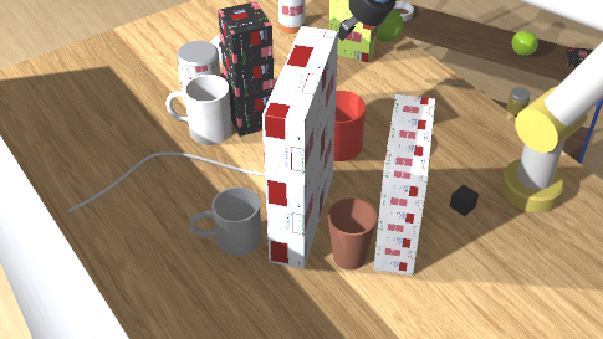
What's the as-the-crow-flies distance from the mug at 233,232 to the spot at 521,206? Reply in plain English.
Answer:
Around 463 mm, point to point.
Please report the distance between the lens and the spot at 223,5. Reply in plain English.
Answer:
The camera is 1669 mm from the spot at 223,5.
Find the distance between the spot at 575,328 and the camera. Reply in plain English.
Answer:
The camera is 1096 mm from the spot at 575,328.
